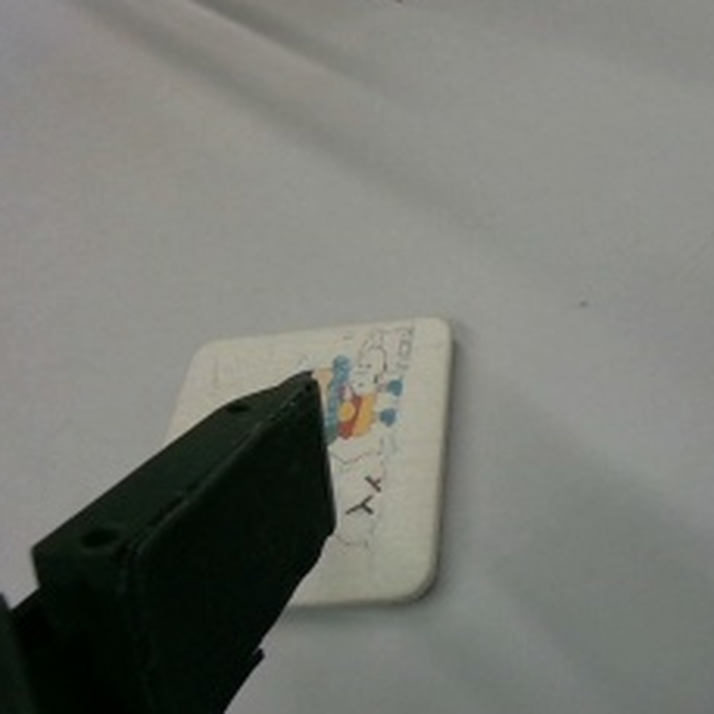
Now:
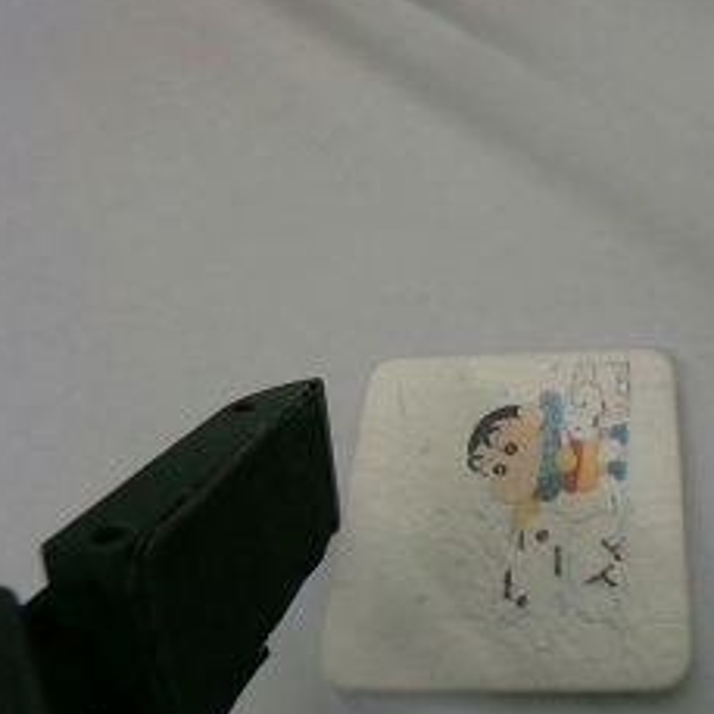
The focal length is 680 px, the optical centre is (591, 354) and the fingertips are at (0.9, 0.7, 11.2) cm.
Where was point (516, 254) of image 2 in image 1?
[336, 247]
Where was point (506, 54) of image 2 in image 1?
[355, 82]
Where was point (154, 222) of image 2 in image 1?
[32, 245]
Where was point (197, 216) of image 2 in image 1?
[71, 237]
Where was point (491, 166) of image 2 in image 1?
[327, 177]
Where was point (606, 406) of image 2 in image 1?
[387, 366]
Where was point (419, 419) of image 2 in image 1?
[228, 387]
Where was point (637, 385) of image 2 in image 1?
[417, 346]
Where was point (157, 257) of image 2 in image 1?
[32, 273]
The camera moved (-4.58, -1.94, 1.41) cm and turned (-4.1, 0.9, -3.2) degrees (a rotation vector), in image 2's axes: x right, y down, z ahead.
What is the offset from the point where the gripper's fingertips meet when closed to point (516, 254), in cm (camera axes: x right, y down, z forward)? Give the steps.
In image 1: (336, 247)
Lens distortion: small
With the camera's turn undone = (336, 247) rotated by (4.1, -0.9, 3.2) degrees = (328, 181)
Disparity in x = 328 - 516 = -188 px
Pixels from centre = 328 - 591 = -263 px
Depth = (focal length * move right - pixels from centre * move ahead) / disparity = (680 * (-4.58) - (-263) * 1.41) / (-188) = (-3114.4 - (-370.83)) / (-188) = -2743.57 / (-188) = 14.6 cm
Right of the camera = (x - centre x) * depth / focal length = (516 - 591) * 14.6 / 680 = -1.6 cm
Down from the camera = (y - centre y) * depth / focal length = (254 - 354) * 14.6 / 680 = -2.1 cm
Offset = (right, down, depth) - fingertips = (-1.6, -2.1, 14.6) - (0.9, 0.7, 11.2) = (-2.5, -2.8, 3.4) cm
Between the fingers? no
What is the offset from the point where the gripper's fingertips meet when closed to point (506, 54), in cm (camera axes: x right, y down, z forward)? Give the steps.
In image 1: (355, 82)
Lens distortion: small
With the camera's turn undone = (355, 82) rotated by (4.1, -0.9, 3.2) degrees = (353, 8)
Disparity in x = 353 - 506 = -153 px
Pixels from centre = 353 - 591 = -238 px
Depth = (focal length * move right - pixels from centre * move ahead) / disparity = (680 * (-4.58) - (-238) * 1.41) / (-153) = (-3114.4 - (-335.58)) / (-153) = -2778.82 / (-153) = 18.2 cm
Right of the camera = (x - centre x) * depth / focal length = (506 - 591) * 18.2 / 680 = -2.3 cm
Down from the camera = (y - centre y) * depth / focal length = (54 - 354) * 18.2 / 680 = -8.0 cm
Offset = (right, down, depth) - fingertips = (-2.3, -8.0, 18.2) - (0.9, 0.7, 11.2) = (-3.2, -8.7, 7.0) cm
Between the fingers? no
